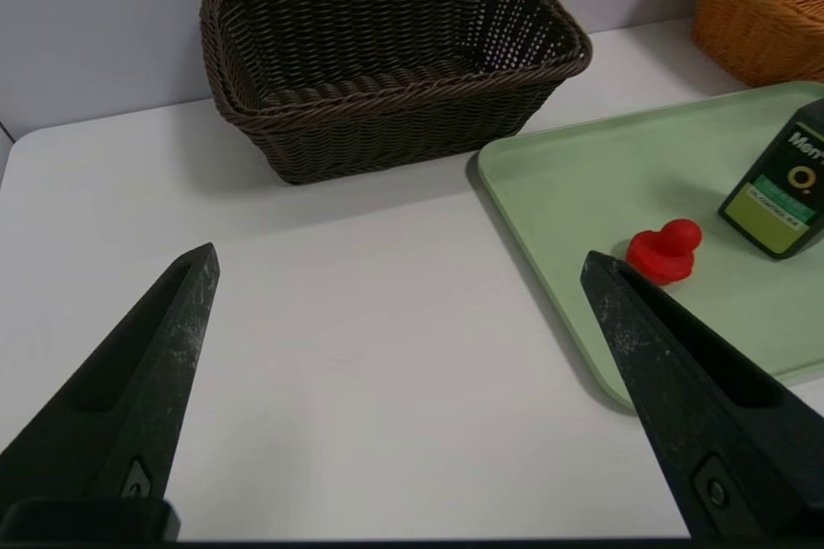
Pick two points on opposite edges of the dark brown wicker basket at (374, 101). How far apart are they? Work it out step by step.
True size: about 26.2 cm
Opposite edges: (213, 91), (552, 91)
Size in pixels = 552 - 213 = 339 px
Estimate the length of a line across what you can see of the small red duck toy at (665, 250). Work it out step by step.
True size: about 3.7 cm
Opposite edges: (658, 231), (676, 280)
Size in pixels = sqrt((676 - 658)^2 + (280 - 231)^2) = 52 px
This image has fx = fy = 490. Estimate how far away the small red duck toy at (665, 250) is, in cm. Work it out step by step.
Distance = focal length * true size / size in pixels = 490 * 3.7 / 52 = 34.9 cm
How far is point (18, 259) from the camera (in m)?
0.403
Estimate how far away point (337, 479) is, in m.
0.292
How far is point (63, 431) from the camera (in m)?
0.070
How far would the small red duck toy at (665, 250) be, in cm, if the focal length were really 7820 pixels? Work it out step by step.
Distance = focal length * true size / size in pixels = 7820 * 3.7 / 52 = 556.4 cm
